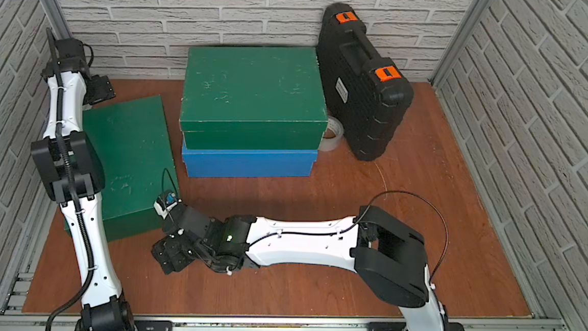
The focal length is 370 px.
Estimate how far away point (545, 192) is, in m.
0.824
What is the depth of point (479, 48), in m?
1.061
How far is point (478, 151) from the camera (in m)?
1.062
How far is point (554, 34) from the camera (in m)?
0.799
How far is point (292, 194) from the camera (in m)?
0.971
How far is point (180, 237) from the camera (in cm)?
62.5
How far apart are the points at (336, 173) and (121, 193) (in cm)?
56.0
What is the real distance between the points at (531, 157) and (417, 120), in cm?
31.3
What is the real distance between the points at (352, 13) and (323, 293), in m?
0.717
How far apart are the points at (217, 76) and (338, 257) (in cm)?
54.4
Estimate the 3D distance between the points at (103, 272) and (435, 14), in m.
1.092
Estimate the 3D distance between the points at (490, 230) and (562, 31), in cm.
48.5
